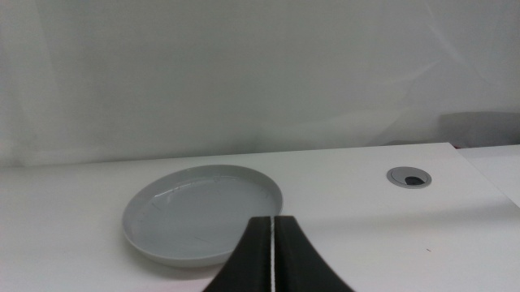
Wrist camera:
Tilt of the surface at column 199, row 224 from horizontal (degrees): 2 degrees
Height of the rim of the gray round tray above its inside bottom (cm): 1.4cm
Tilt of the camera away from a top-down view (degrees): 66 degrees
